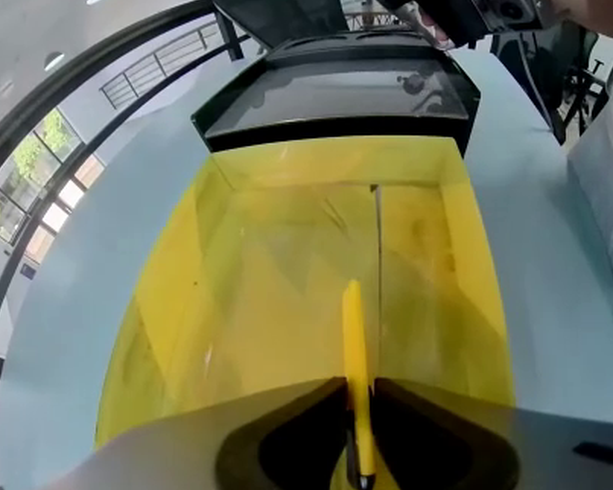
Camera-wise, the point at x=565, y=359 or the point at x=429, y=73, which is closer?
point at x=565, y=359

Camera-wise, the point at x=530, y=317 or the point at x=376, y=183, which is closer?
point at x=530, y=317

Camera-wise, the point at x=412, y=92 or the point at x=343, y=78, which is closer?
point at x=412, y=92

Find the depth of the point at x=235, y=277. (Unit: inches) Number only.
7

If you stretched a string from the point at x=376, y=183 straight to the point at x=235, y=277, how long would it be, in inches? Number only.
5

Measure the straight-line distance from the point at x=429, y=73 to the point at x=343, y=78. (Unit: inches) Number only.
3

